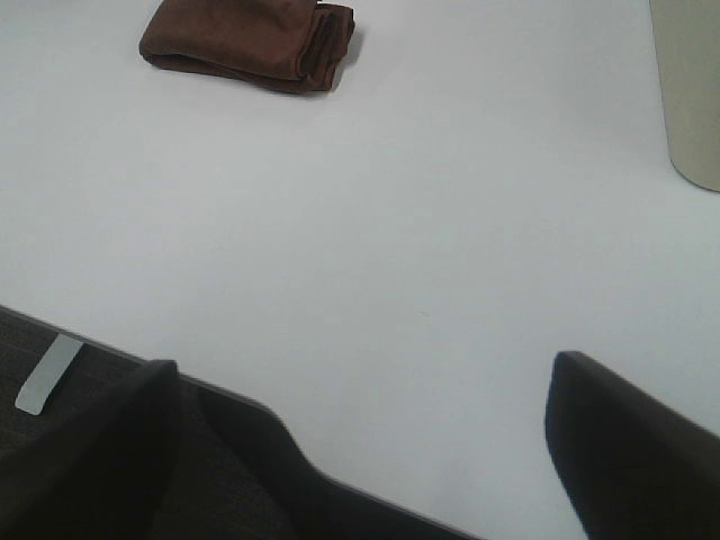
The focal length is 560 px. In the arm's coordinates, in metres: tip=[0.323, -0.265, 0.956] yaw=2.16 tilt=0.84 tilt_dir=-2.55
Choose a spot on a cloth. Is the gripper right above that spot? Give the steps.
Cloth: pixel (286, 45)
Spot straight below the gripper: (352, 487)
Gap right in the image: about -0.056 m
Gap up in the image: about 0.343 m
Image right, in the arm's axes = (cos(yaw), sin(yaw)) = (cos(2.16), sin(2.16)) = (-0.556, 0.831)
Image up, in the arm's axes = (-sin(yaw), cos(yaw)) = (-0.831, -0.556)
Move = gap right * image right + gap up * image up = -0.056 * (-0.556, 0.831) + 0.343 * (-0.831, -0.556) = (-0.254, -0.237) m
New position = tip + move = (0.323, -0.265) + (-0.254, -0.237) = (0.069, -0.502) m
Length of the move = sqrt((-0.254)^2 + (-0.237)^2) = 0.347 m
Lined up (within 0.02 m)? 0.347 >= 0.02, so no
